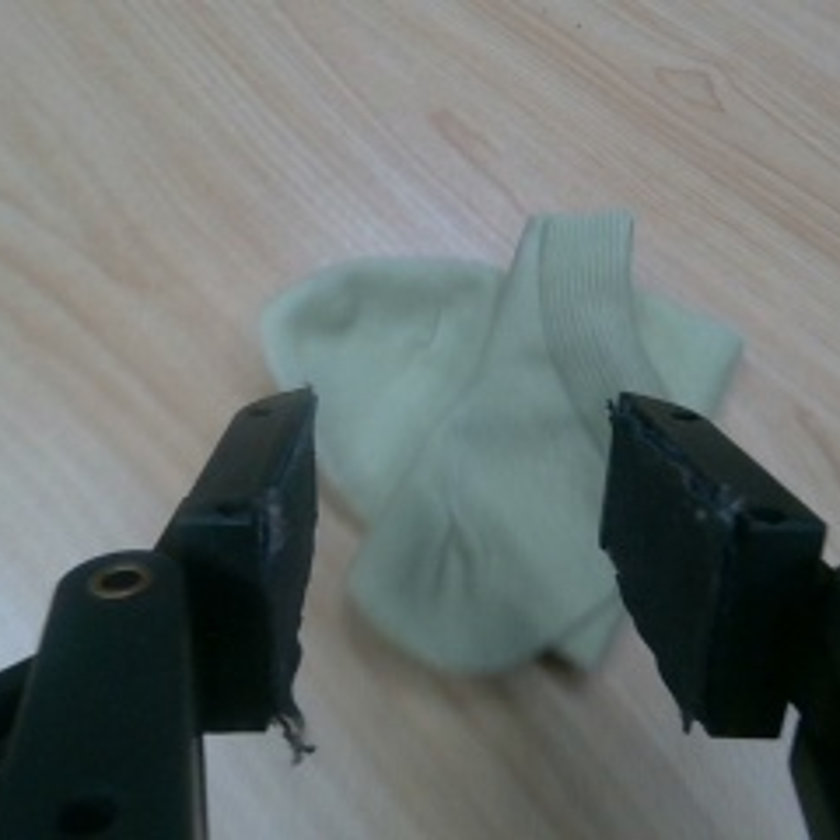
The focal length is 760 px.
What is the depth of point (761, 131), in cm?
19.7
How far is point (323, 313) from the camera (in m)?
0.16
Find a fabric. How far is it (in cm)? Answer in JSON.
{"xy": [467, 358], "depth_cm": 16.0}
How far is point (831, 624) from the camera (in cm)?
6.8
